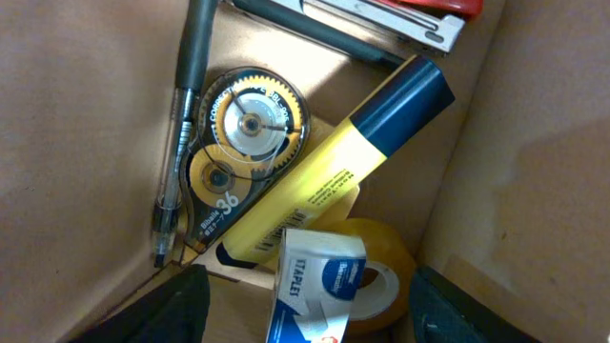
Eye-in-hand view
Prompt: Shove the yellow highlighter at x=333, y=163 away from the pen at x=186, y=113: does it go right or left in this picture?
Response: right

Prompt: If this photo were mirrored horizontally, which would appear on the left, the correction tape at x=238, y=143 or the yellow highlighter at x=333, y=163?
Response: the yellow highlighter

